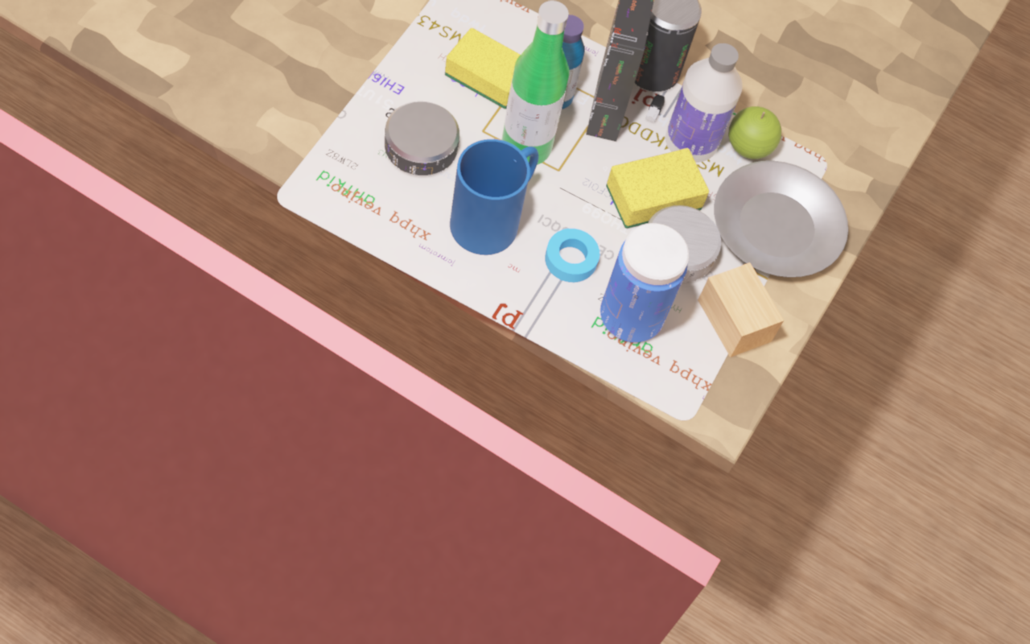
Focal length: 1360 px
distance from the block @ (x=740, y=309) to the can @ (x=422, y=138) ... 0.40 meters
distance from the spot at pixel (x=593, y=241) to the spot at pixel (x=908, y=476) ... 0.88 meters
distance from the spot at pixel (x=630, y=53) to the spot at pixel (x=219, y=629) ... 0.93 meters
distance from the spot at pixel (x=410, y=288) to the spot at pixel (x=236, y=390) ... 1.17 meters
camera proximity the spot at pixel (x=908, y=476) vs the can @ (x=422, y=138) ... The can @ (x=422, y=138)
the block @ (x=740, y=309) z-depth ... 1.45 meters
